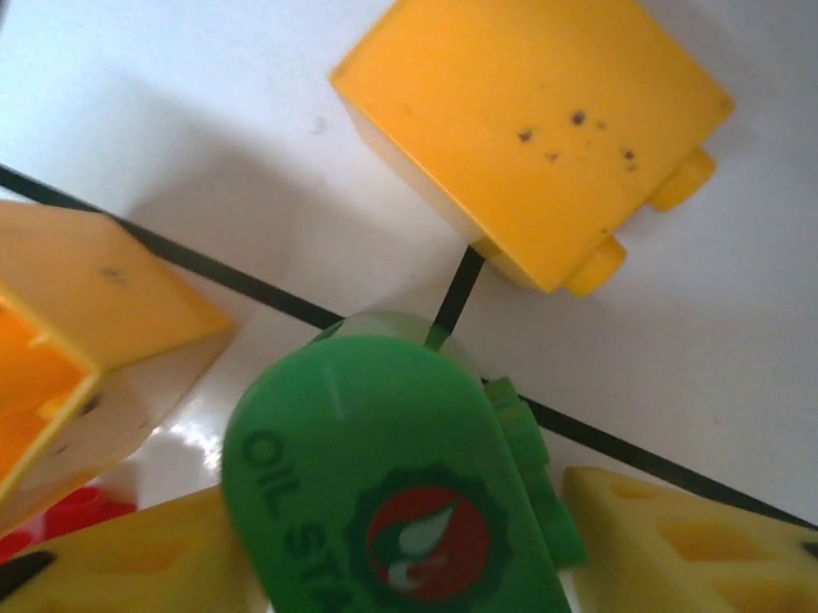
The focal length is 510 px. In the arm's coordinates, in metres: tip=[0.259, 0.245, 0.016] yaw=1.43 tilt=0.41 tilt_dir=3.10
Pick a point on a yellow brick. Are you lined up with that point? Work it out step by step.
Yellow brick: at (537, 128)
Spot straight below the gripper: (419, 498)
Error right in the image ≈ 0.016 m
Error up in the image ≈ 0.058 m
Image right, in the arm's axes = (cos(yaw), sin(yaw)) = (cos(1.43), sin(1.43)) = (0.140, 0.990)
Image up, in the arm's axes = (-sin(yaw), cos(yaw)) = (-0.990, 0.140)
Move = error right × image right + error up × image up = 0.016 × (0.140, 0.990) + 0.058 × (-0.990, 0.140) = (-0.055, 0.024) m
New position = tip + move = (0.259, 0.245) + (-0.055, 0.024) = (0.204, 0.269) m
Length of the move = √((-0.055)² + 0.024²) = 0.060 m
Lined up (within 0.02 m)? 0.060 ≥ 0.02, so no
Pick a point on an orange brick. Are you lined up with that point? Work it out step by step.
Orange brick: at (77, 345)
Spot straight below the gripper: (419, 498)
Error right in the image ≈ -0.035 m
Error up in the image ≈ 0.033 m
Image right, in the arm's axes = (cos(yaw), sin(yaw)) = (cos(1.43), sin(1.43)) = (0.140, 0.990)
Image up, in the arm's axes = (-sin(yaw), cos(yaw)) = (-0.990, 0.140)
Move = error right × image right + error up × image up = -0.035 × (0.140, 0.990) + 0.033 × (-0.990, 0.140) = (-0.038, -0.030) m
New position = tip + move = (0.259, 0.245) + (-0.038, -0.030) = (0.221, 0.215) m
Length of the move = √((-0.038)² + (-0.030)²) = 0.048 m
Lined up (within 0.02 m)? 0.048 ≥ 0.02, so no
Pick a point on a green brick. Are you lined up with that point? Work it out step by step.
Green brick: at (385, 485)
Spot straight below the gripper: (419, 498)
Error right in the image ≈ -0.003 m
Error up in the image ≈ 0.014 m
Image right, in the arm's axes = (cos(yaw), sin(yaw)) = (cos(1.43), sin(1.43)) = (0.140, 0.990)
Image up, in the arm's axes = (-sin(yaw), cos(yaw)) = (-0.990, 0.140)
Move = error right × image right + error up × image up = -0.003 × (0.140, 0.990) + 0.014 × (-0.990, 0.140) = (-0.014, -0.001) m
New position = tip + move = (0.259, 0.245) + (-0.014, -0.001) = (0.245, 0.244) m
Length of the move = √((-0.014)² + (-0.001)²) = 0.014 m
Lined up (within 0.02 m)? 0.014 < 0.02, so yes
